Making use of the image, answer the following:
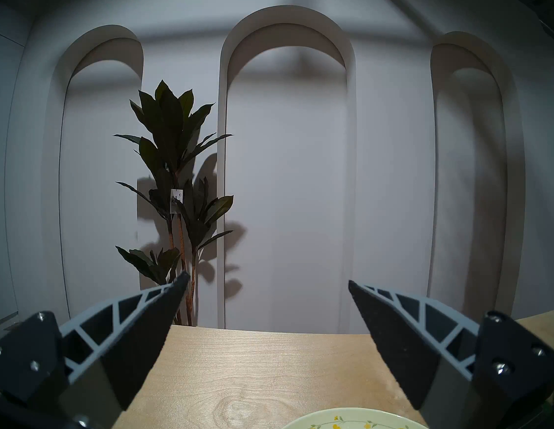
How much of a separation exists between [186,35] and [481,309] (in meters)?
2.821

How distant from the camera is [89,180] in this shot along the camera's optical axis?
151.7 centimetres

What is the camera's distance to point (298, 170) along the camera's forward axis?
1.537 metres

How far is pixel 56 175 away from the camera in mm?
1493

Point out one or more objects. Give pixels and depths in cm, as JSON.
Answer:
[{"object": "plant", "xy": [172, 166], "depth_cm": 117.2}, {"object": "tag", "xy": [175, 200], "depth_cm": 118.0}]

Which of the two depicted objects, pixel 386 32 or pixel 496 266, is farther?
pixel 496 266

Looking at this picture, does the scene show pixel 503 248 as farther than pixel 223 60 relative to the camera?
Yes

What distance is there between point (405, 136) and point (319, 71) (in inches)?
27.14

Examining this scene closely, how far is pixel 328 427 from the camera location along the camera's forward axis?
202 millimetres

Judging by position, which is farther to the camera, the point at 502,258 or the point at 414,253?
the point at 502,258

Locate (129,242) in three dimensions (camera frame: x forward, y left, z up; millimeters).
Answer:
(1543, 1006, -187)

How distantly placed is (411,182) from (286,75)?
1.029 m

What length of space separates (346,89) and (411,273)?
1.230 m

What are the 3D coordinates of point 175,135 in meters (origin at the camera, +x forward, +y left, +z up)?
(1.080, 0.475, 0.371)

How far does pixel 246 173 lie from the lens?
1.546 meters

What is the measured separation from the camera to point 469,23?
1.286 metres

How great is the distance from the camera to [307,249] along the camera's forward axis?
61.64 inches

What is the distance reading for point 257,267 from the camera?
1.581 metres
